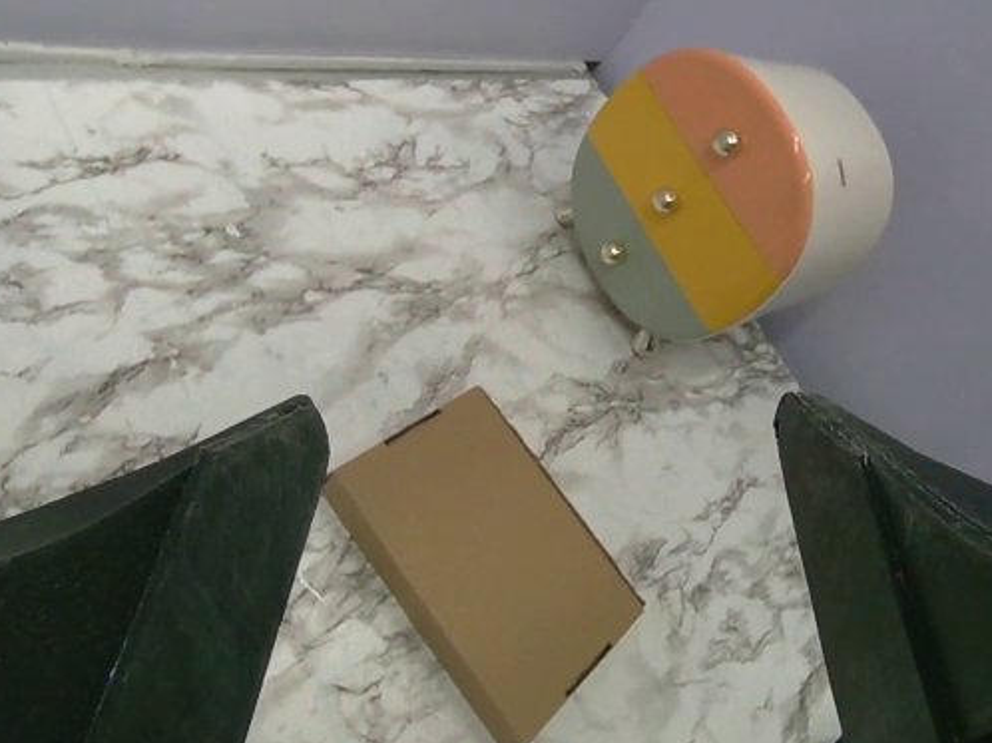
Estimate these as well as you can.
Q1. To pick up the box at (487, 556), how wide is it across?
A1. 13.4 centimeters.

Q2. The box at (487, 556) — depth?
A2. 50.4 centimeters.

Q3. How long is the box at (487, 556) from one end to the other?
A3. 19.9 centimeters.

